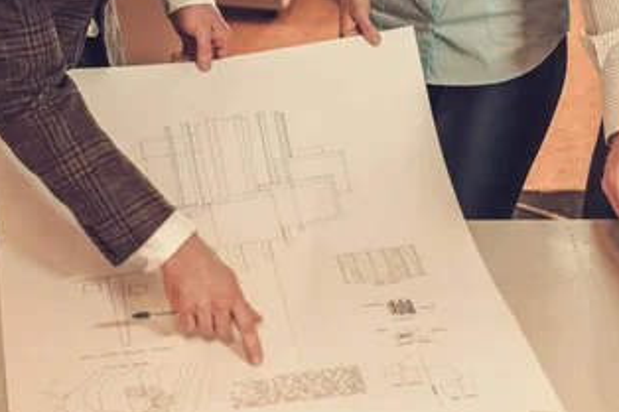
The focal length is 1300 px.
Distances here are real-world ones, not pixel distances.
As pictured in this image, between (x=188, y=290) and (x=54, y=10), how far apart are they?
0.33m

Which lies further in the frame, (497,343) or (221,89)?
(221,89)

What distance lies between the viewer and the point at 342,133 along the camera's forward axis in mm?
1404

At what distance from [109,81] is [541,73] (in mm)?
508

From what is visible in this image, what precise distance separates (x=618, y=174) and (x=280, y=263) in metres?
0.34

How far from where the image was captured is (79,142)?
1172mm

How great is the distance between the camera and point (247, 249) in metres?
1.32

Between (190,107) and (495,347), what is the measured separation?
17.5 inches

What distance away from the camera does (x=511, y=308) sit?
48.6 inches

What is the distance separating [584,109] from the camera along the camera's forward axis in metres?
3.22

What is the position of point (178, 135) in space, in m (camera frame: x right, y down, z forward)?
(-0.14, -0.07, 1.38)

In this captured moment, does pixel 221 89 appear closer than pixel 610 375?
No

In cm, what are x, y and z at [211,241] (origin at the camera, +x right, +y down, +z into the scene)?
(-10, 4, 133)

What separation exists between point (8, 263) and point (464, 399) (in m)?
0.49

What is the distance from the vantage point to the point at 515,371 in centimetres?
113

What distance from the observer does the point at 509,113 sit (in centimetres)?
154

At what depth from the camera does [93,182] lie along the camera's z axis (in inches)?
46.2

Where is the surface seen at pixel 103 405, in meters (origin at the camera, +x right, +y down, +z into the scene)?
(-0.17, 0.17, 1.10)

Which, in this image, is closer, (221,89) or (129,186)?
(129,186)

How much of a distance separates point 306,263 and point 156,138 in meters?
0.22

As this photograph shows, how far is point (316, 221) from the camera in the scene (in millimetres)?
1343
